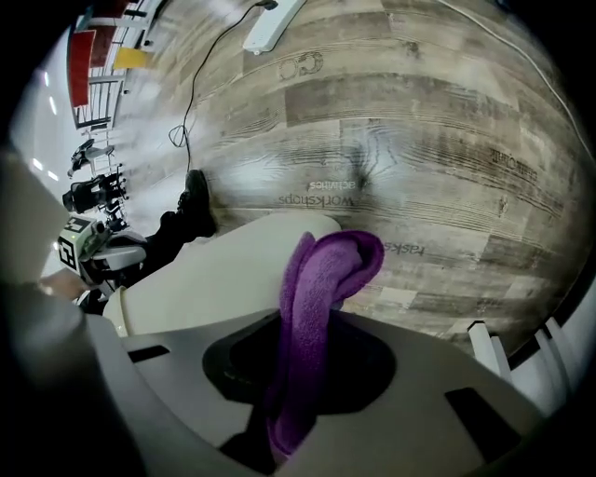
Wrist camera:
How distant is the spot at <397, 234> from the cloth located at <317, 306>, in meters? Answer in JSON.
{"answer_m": 0.292}

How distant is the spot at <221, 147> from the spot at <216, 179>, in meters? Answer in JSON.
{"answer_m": 0.111}

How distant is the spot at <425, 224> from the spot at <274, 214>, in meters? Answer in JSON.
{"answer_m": 0.361}

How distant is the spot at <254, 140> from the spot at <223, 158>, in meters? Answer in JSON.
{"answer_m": 0.143}

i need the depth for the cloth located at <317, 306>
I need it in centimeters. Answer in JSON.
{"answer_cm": 7.9}

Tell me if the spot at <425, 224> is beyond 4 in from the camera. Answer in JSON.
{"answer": true}

